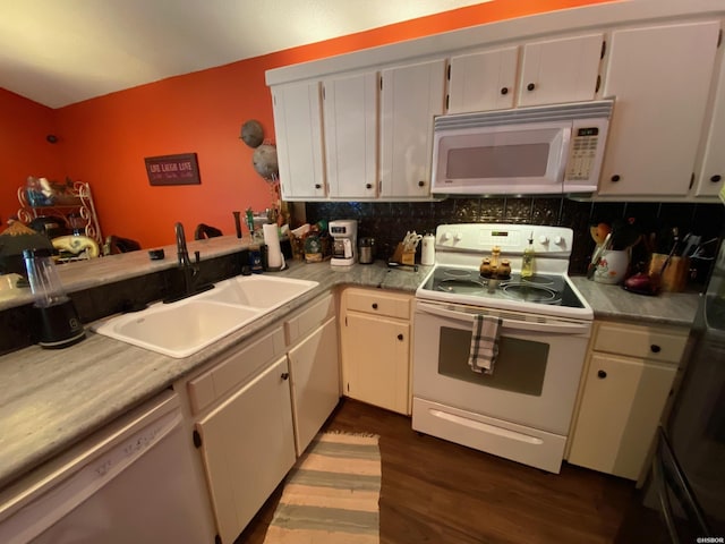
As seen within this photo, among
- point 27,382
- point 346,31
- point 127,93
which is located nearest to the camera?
point 27,382

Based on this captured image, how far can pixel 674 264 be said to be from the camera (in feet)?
4.72

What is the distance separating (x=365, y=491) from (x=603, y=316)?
1400mm

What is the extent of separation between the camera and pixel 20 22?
8.34 ft

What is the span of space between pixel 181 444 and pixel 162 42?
10.5ft

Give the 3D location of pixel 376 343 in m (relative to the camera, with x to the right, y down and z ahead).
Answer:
(0.09, 0.44, 1.78)

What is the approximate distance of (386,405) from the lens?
6.12 ft

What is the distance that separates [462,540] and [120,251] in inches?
154

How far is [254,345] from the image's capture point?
1159 millimetres

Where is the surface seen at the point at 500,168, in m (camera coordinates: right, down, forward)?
(0.71, -0.54, 1.52)

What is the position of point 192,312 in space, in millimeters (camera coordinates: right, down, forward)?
(-832, 196, 1433)

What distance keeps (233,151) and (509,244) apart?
8.65ft

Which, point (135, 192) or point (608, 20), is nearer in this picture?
point (608, 20)

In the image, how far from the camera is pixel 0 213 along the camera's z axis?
3627mm

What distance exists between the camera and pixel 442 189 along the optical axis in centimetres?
166

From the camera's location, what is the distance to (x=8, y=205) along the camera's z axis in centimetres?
368

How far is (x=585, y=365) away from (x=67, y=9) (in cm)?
432

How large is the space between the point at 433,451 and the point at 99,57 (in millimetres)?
4456

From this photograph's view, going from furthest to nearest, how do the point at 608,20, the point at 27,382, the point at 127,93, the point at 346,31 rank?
the point at 127,93 → the point at 346,31 → the point at 608,20 → the point at 27,382

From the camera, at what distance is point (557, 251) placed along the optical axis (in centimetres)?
169

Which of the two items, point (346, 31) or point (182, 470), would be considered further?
point (346, 31)

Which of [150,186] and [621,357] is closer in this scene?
[621,357]

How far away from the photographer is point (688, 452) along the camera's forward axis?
84 centimetres
